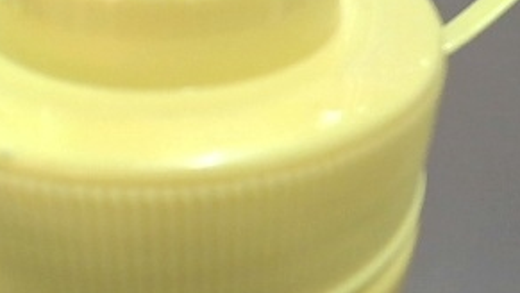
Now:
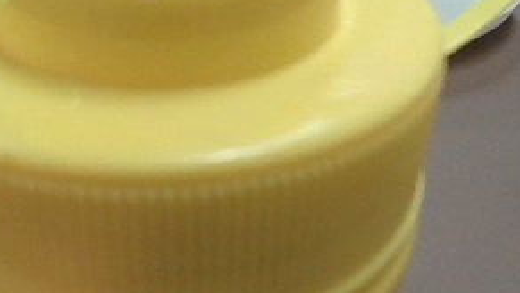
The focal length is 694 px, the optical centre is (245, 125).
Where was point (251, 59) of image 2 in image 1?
moved
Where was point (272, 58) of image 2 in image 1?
moved
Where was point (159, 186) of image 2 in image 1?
moved
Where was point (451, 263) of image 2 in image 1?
out of view
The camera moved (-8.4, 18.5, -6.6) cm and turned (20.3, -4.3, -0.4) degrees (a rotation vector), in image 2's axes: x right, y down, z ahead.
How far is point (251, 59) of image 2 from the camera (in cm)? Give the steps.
Match in image 1: it moved, so can't triangulate
Depth by eye ≈ 6.3 cm
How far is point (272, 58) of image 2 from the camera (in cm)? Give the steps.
Match in image 1: it moved, so can't triangulate
Depth by eye ≈ 6.5 cm
